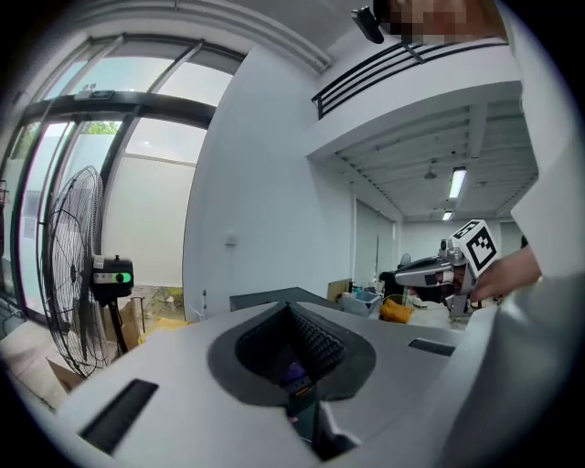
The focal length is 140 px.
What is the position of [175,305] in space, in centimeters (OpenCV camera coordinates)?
(-102.6, 63.2, 94.6)

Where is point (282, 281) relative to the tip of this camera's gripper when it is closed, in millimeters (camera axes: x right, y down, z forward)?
(-85, 411, 1219)

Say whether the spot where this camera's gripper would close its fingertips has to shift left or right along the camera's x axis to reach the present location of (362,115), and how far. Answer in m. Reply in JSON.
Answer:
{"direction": "right", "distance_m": 0.655}

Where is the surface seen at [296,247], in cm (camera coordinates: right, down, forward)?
(6.1, 12.6, 143.8)

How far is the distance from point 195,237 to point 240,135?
0.974 metres

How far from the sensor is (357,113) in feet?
3.245

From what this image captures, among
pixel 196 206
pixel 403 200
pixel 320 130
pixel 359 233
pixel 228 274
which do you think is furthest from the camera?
pixel 403 200

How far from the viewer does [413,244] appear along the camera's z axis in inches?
163.19

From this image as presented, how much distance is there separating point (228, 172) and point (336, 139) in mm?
1111

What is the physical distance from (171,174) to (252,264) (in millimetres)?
1128

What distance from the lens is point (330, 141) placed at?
49.86 inches

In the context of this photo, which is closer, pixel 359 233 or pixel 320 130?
pixel 320 130

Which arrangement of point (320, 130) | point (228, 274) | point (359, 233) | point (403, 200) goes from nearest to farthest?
point (228, 274) → point (320, 130) → point (359, 233) → point (403, 200)

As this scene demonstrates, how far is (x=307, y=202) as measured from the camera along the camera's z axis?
60.50 inches

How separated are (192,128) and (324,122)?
1.455m

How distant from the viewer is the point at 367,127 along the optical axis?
3.248 feet

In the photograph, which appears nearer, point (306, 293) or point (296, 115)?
point (306, 293)

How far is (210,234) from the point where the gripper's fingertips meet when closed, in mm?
1047

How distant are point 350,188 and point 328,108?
1.275 meters

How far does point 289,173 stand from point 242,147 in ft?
1.738

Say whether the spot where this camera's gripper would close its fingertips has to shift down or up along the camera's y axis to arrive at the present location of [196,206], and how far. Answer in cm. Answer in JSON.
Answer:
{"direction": "up", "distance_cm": 26.8}

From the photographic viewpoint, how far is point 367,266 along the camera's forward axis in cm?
294.9

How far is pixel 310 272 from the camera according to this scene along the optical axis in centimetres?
156.0

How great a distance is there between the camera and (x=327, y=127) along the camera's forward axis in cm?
128.9

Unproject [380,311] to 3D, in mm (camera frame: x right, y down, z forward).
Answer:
(1397, 1184, 1768)

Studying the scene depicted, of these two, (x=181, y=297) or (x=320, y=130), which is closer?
(x=181, y=297)

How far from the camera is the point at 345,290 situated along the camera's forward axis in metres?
2.005
